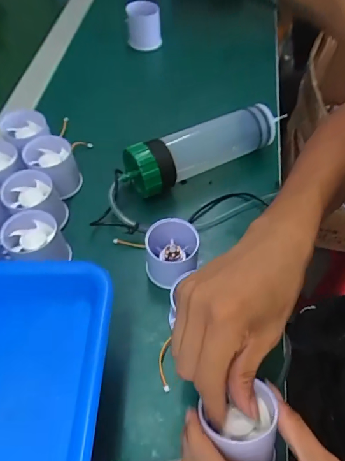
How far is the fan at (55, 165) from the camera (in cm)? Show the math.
Edges: (29, 141), (80, 189)
Actual size ≈ 8.1 cm
Apparent size = √((80 - 29)² + (189 - 141)²) = 70 px
Focal length ≈ 370 px
Depth = focal length · actual size / apparent size = 370 · 8.1 / 70 = 42.8 cm
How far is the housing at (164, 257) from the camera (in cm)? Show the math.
Edges: (168, 217), (168, 289)
Actual size ≈ 7.3 cm
Apparent size = 289 - 217 = 72 px
Depth = focal length · actual size / apparent size = 370 · 7.3 / 72 = 37.5 cm
